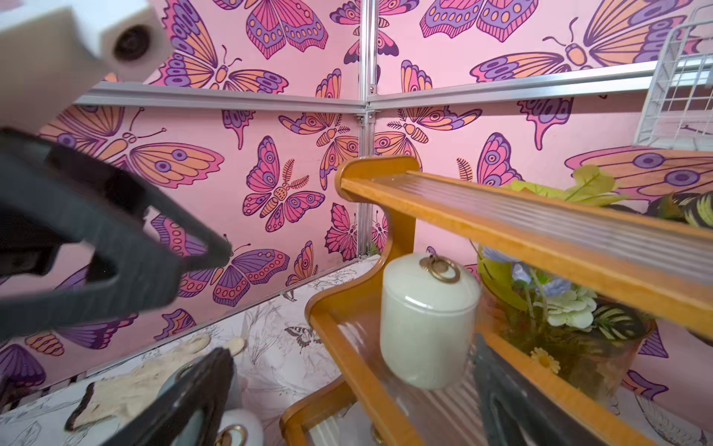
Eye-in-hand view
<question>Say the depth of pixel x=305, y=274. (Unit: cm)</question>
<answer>70.5cm</answer>
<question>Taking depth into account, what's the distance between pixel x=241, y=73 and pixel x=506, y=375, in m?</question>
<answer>0.582m</answer>
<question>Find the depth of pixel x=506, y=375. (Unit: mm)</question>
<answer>76mm</answer>
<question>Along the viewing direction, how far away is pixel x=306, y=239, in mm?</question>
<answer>682mm</answer>
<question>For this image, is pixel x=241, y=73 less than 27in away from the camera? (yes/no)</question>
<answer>yes</answer>
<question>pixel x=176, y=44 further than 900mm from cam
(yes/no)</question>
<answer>no</answer>
